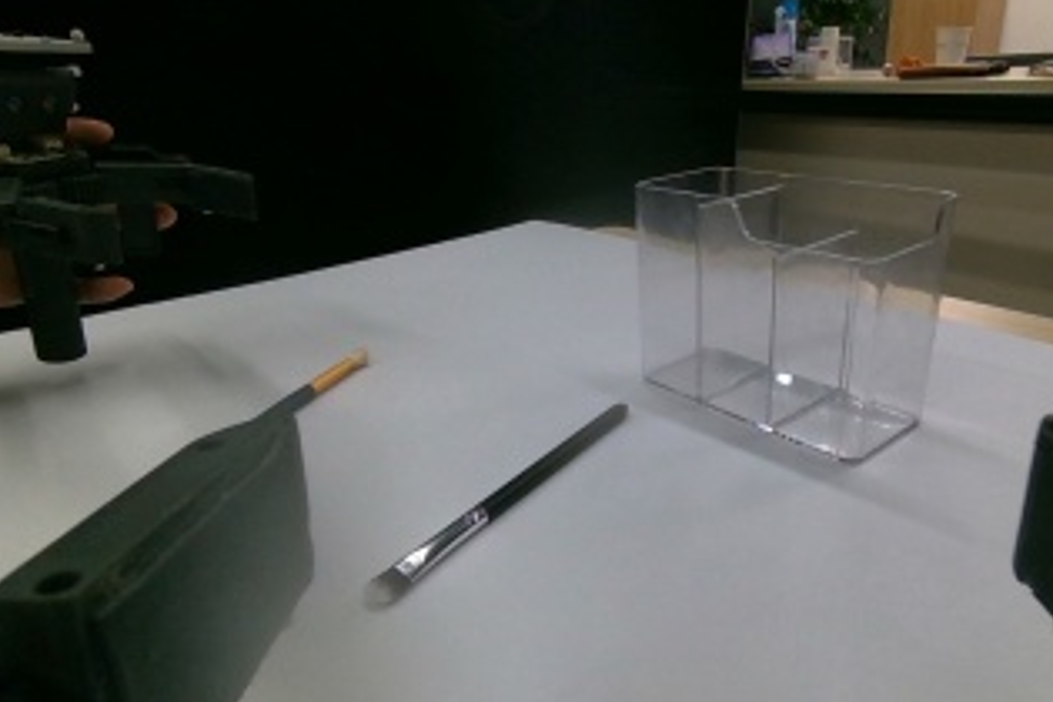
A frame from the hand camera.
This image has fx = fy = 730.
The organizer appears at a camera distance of 28.0 centimetres.
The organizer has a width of 13.1 centimetres.
